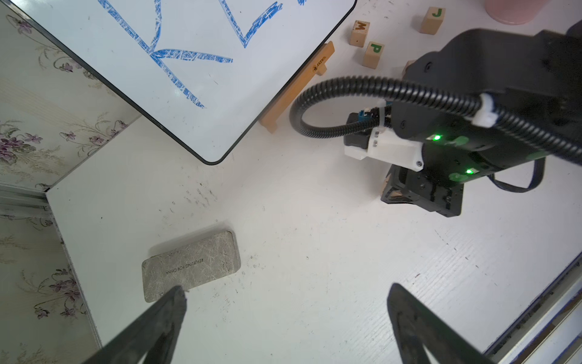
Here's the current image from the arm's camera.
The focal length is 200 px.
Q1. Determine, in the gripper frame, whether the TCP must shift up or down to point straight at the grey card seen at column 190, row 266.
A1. down

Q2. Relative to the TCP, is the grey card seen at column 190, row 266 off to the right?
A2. no

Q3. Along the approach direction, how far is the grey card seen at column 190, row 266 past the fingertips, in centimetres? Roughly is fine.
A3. 18 centimetres

